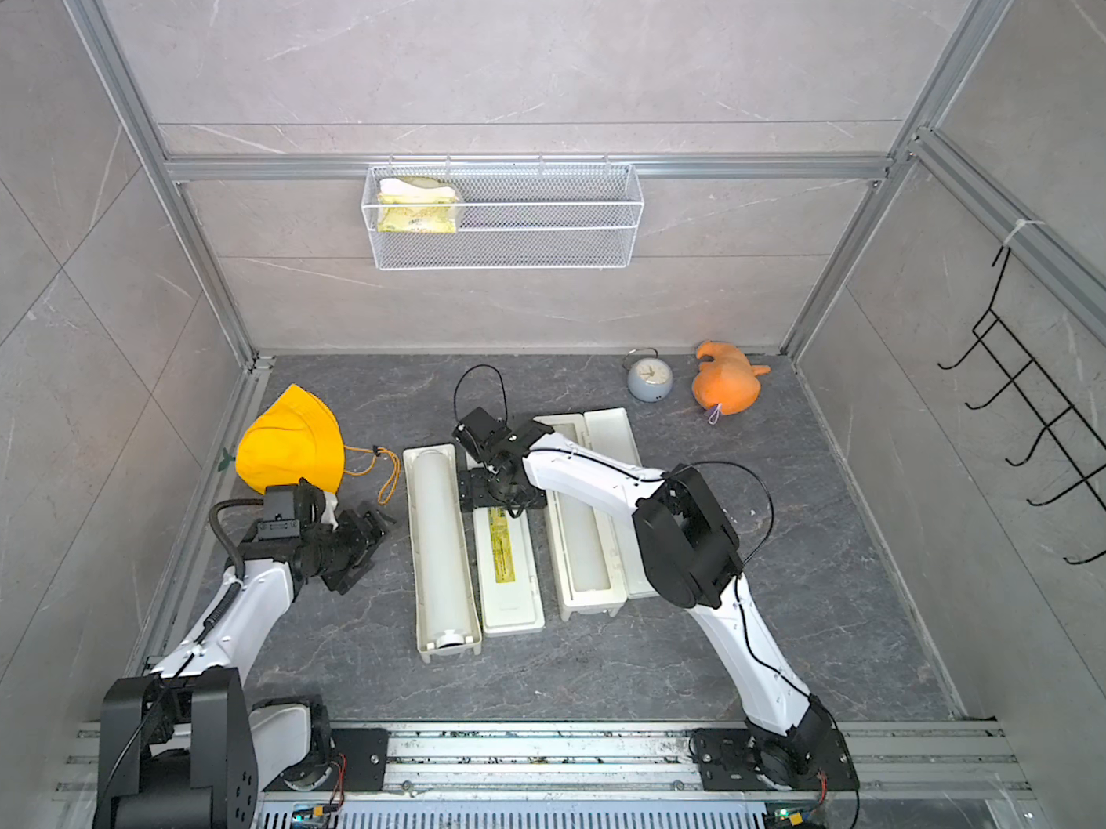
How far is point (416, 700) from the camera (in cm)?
80.4
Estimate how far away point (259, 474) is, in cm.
102.2
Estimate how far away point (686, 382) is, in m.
1.167
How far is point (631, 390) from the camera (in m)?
1.150
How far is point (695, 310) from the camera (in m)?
1.184
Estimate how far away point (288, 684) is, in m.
0.817
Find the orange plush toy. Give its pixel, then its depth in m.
(728, 381), 1.077 m
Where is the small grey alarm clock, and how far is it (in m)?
(649, 378), 1.132 m
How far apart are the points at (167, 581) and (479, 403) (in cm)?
63.1
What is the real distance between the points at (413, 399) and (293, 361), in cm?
28.4
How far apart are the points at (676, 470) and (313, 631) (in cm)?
59.7
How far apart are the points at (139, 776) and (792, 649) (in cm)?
82.9
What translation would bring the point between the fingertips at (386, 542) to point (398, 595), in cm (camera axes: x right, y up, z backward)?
1.6, -8.8, -1.8
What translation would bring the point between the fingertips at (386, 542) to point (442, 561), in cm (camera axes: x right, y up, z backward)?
8.7, -2.8, 0.5
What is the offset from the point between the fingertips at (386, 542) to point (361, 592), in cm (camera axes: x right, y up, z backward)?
-4.3, -8.5, -2.3
